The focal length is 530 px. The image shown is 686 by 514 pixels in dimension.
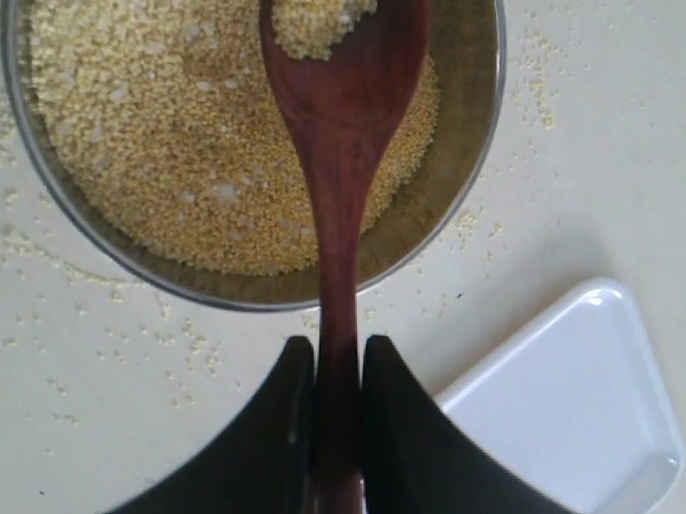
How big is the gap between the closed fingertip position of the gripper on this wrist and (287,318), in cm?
11.8

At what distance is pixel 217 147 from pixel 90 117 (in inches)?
1.42

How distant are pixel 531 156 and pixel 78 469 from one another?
246 millimetres

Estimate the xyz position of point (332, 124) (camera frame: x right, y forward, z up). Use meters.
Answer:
(-0.002, 0.112, 0.023)

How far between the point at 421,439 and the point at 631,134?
0.858 feet

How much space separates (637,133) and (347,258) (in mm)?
240

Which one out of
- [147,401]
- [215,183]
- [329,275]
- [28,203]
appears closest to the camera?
[329,275]

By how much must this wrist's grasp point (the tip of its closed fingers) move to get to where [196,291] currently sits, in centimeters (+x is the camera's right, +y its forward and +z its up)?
(-4.0, 2.9, 1.6)

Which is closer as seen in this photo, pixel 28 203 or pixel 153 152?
pixel 153 152

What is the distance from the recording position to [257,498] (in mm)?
61

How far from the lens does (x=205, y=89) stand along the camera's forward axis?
0.517ft

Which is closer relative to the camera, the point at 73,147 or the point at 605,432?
the point at 73,147

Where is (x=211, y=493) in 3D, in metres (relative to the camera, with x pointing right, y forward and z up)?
(-0.015, 0.062, -0.030)

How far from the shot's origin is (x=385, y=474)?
0.081 meters

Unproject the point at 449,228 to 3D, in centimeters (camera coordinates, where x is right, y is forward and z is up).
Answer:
(5.3, 25.4, 0.3)

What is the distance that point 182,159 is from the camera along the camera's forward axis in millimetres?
156

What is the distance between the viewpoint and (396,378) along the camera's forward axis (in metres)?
0.096

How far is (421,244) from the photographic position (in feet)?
0.572

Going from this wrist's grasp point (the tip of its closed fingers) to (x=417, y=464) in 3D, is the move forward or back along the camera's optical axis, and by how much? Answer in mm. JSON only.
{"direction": "back", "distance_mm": 50}

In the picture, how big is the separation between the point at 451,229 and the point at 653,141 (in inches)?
5.05

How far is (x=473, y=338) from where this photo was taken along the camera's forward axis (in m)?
0.277

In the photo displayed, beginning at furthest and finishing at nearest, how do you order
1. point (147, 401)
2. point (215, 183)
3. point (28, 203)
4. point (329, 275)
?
point (147, 401), point (28, 203), point (215, 183), point (329, 275)

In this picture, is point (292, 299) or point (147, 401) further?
point (147, 401)

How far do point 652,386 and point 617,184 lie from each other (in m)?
0.139

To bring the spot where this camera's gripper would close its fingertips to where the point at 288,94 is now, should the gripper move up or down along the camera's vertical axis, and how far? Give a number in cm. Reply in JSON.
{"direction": "up", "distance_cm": 6.2}

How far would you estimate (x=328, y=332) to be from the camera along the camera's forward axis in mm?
105

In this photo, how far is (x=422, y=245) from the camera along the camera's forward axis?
17.5cm
